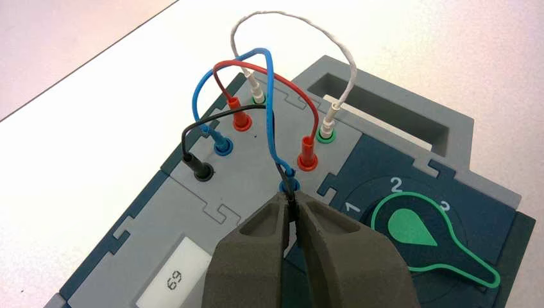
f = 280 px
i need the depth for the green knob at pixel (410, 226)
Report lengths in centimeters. About 14.6 centimeters.
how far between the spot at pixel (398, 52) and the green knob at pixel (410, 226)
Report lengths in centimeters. About 24.6 centimeters.
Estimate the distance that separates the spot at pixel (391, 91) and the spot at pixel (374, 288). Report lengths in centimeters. About 16.7 centimeters.
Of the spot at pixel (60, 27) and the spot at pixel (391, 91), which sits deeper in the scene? The spot at pixel (60, 27).
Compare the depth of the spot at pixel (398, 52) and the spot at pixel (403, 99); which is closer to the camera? The spot at pixel (403, 99).
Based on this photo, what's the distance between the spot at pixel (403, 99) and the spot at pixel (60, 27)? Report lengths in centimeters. About 46.4 centimeters.
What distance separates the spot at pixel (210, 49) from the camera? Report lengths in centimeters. About 35.5 centimeters.
